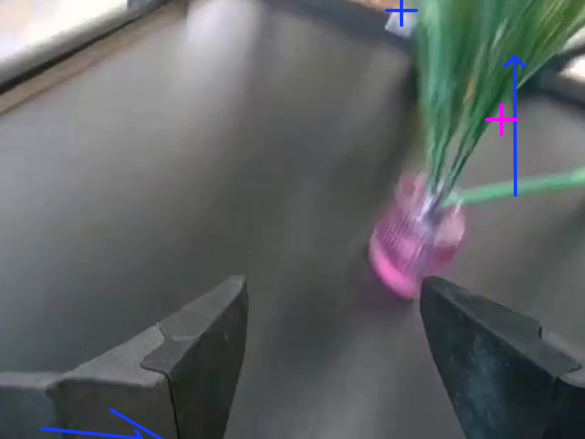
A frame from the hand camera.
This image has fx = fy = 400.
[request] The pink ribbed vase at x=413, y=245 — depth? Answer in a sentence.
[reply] I'd say 271 millimetres.
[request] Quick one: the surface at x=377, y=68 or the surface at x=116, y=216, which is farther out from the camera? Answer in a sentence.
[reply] It's the surface at x=377, y=68.
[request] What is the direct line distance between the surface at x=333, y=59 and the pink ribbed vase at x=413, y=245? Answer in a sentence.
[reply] They're about 355 millimetres apart.
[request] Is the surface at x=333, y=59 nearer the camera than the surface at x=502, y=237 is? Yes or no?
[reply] No
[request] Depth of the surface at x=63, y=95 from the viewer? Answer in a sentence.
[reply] The surface at x=63, y=95 sits about 401 millimetres away.
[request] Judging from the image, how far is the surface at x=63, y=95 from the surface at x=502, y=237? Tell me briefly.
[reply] 452 millimetres
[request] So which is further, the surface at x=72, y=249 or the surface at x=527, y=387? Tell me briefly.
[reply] The surface at x=72, y=249.
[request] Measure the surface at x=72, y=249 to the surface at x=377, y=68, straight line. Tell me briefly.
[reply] About 434 millimetres, straight-line.
